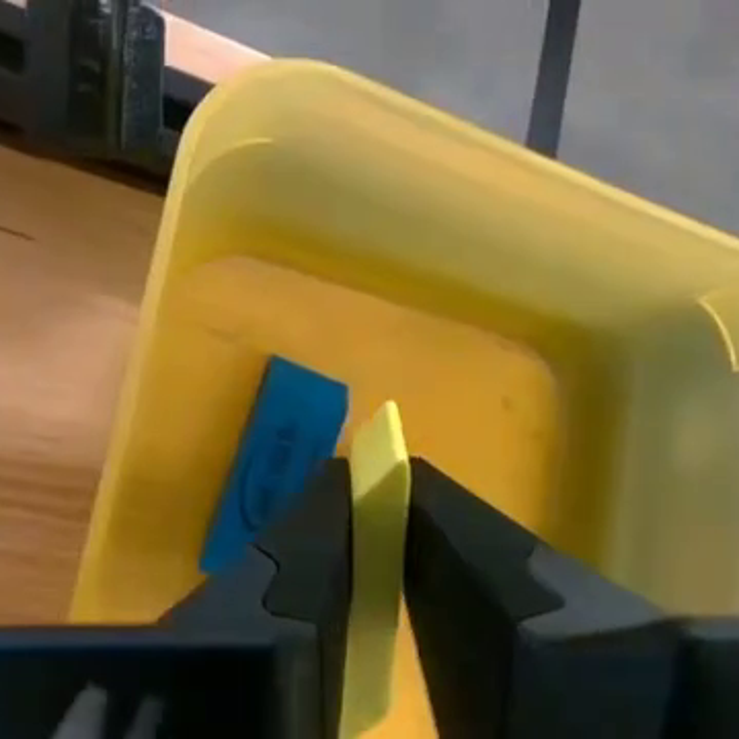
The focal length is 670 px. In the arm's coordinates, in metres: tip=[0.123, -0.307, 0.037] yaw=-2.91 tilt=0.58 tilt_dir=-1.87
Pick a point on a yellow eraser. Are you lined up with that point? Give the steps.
Yellow eraser: pixel (378, 538)
Where the gripper would land: (293, 478)
Gap right in the image ≈ -0.006 m (as if seen from straight overhead; perspective puts the point's pixel right of the landing spot)
Gap up in the image ≈ -0.007 m
Image right, in the arm's axes = (cos(yaw), sin(yaw)) = (cos(-2.91), sin(-2.91)) = (-0.973, -0.230)
Image up, in the arm's axes = (-sin(yaw), cos(yaw)) = (0.230, -0.973)
Move = gap right × image right + gap up × image up = -0.006 × (-0.973, -0.230) + (-0.007) × (0.230, -0.973) = (0.004, 0.008) m
Target = tip + move = (0.123, -0.307) + (0.004, 0.008) = (0.127, -0.299) m
Distance to move = √(0.004² + 0.008²) = 0.009 m
Lined up (within 0.02 m)? 0.009 < 0.02, so yes
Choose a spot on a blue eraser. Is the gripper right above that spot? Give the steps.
Blue eraser: pixel (271, 462)
Where the gripper would land: (293, 478)
Gap right in the image ≈ -0.007 m
Gap up in the image ≈ 0.004 m
Image right, in the arm's axes = (cos(yaw), sin(yaw)) = (cos(-2.91), sin(-2.91)) = (-0.973, -0.230)
Image up, in the arm's axes = (-sin(yaw), cos(yaw)) = (0.230, -0.973)
Move = gap right × image right + gap up × image up = -0.007 × (-0.973, -0.230) + 0.004 × (0.230, -0.973) = (0.008, -0.002) m
Target = tip + move = (0.123, -0.307) + (0.008, -0.002) = (0.131, -0.309) m
Distance to move = √(0.008² + (-0.002)²) = 0.008 m
Lined up (within 0.02 m)? 0.008 < 0.02, so yes
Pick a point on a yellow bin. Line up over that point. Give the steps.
Yellow bin: pixel (676, 391)
Where the gripper would land: (293, 478)
Gap right in the image ≈ 0.085 m
Gap up in the image ≈ 0.020 m
Image right, in the arm's axes = (cos(yaw), sin(yaw)) = (cos(-2.91), sin(-2.91)) = (-0.973, -0.230)
Image up, in the arm's axes = (-sin(yaw), cos(yaw)) = (0.230, -0.973)
Move = gap right × image right + gap up × image up = 0.085 × (-0.973, -0.230) + 0.020 × (0.230, -0.973) = (-0.078, -0.039) m
Target = tip + move = (0.123, -0.307) + (-0.078, -0.039) = (0.045, -0.346) m
Distance to move = √((-0.078)² + (-0.039)²) = 0.087 m
Lined up before moving (within 0.02 m)? 0.087 ≥ 0.02, so no
